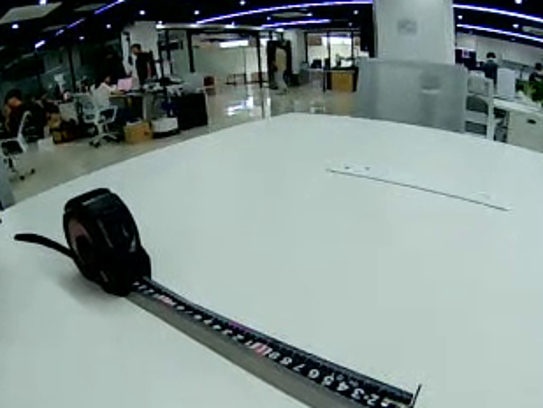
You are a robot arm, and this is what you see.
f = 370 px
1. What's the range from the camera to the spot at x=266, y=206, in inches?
About 18.9 in.
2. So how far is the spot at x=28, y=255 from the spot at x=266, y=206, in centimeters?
Looks like 30.6 cm.
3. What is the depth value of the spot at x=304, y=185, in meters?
Approximately 0.556 m.
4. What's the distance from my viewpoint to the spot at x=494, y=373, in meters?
Roughly 0.206 m from the viewpoint.
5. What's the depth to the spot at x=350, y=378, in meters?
Maybe 0.195 m.
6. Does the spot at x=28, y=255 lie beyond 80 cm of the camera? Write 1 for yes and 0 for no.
0
